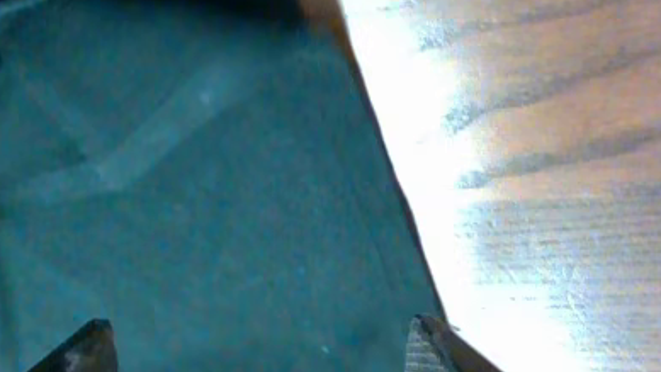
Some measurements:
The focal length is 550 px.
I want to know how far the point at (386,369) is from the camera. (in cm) Roughly 24.7 centimetres from the viewpoint.
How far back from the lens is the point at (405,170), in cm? Its depth is about 19.5 centimetres.
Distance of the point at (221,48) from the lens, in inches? I'd estimate 7.0 inches.
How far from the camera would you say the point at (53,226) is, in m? 0.244 metres.
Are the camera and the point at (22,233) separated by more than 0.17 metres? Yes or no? Yes
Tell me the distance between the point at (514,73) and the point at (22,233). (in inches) Best guess: 8.9 inches.
